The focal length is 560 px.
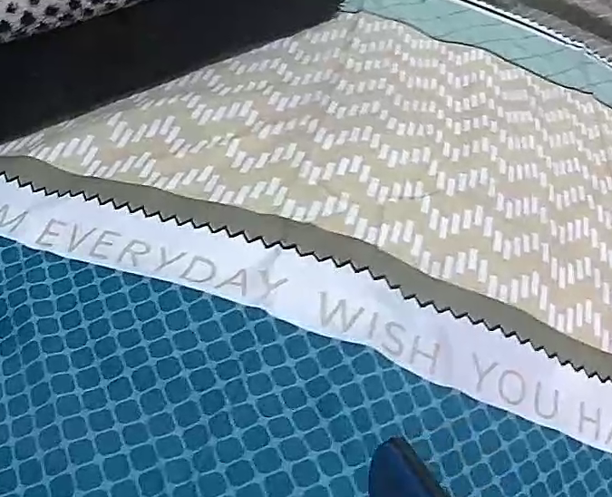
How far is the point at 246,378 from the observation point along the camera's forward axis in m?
0.234

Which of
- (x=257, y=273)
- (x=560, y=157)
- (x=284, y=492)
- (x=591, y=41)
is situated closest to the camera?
(x=284, y=492)

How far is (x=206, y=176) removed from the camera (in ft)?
1.032

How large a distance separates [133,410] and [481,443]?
15.7cm

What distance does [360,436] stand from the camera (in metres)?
0.225

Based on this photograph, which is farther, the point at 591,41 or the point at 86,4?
the point at 591,41

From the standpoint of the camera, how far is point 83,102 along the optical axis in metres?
0.345

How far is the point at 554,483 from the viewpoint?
228 millimetres

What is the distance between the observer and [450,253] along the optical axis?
0.998 feet

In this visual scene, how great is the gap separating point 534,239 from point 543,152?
0.306 ft

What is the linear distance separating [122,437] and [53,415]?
3.3 centimetres

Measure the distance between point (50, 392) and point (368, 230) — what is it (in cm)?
18.0

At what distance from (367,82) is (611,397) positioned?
0.263 meters

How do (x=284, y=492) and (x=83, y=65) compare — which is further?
(x=83, y=65)

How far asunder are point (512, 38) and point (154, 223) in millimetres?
395

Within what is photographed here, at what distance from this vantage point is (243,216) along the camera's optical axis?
0.296 meters

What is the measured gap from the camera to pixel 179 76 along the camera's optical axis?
0.381 metres

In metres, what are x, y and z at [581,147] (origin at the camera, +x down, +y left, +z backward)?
(-0.081, -0.224, -0.400)

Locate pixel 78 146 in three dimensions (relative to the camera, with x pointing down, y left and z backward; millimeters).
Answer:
(-66, 138, -322)

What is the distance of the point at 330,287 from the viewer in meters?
0.271

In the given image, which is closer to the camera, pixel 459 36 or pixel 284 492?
pixel 284 492

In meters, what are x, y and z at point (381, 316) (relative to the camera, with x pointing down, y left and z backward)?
(0.032, -0.037, -0.267)

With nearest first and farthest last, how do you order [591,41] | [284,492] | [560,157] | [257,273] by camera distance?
[284,492], [257,273], [560,157], [591,41]
